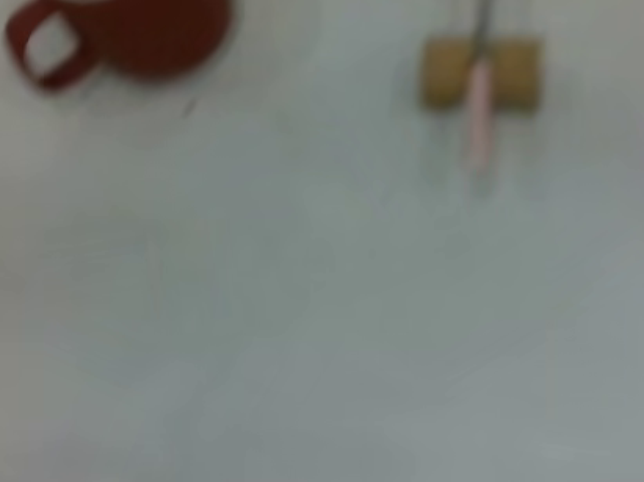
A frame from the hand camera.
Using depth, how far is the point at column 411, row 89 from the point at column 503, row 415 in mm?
184
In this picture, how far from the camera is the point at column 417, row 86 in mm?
523
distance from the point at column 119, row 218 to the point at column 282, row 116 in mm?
105
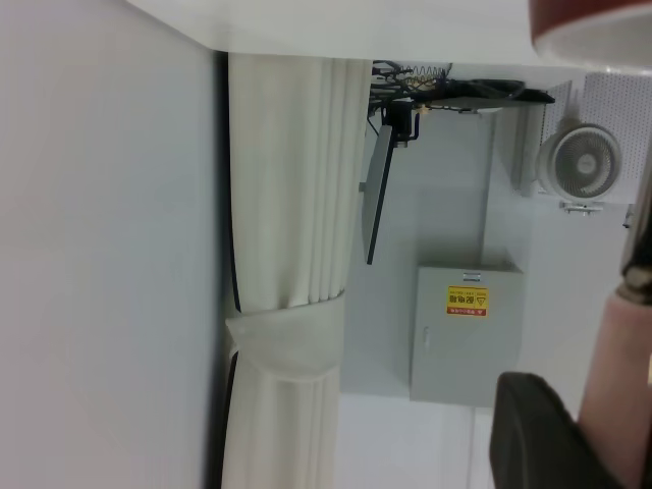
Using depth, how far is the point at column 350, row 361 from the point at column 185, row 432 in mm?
2290
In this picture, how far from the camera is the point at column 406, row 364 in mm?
2892
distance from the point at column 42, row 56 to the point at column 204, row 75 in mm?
306
